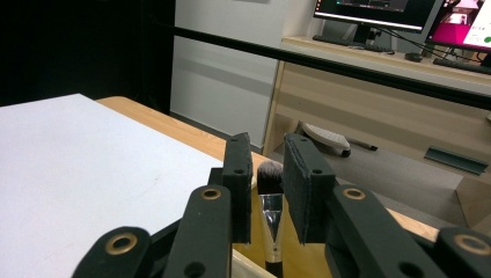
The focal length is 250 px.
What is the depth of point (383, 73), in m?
0.857
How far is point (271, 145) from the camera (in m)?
1.643
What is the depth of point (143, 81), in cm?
154.1
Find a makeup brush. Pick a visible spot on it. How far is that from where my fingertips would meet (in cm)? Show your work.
Where the fingertips would meet: pixel (264, 153), depth ≈ 11.2 cm
Makeup brush: pixel (270, 169), depth ≈ 17.8 cm
Ahead = object depth - fingertip depth = 17.8 - 11.2 = 6.6 cm
Right of the fingertips ≈ 0.9 cm
Down from the fingertips ≈ 1.5 cm
Straight-line distance = sqrt(ahead^2 + right^2 + down^2) = sqrt(6.6^2 + 0.9^2 + 1.5^2) = 6.8 cm
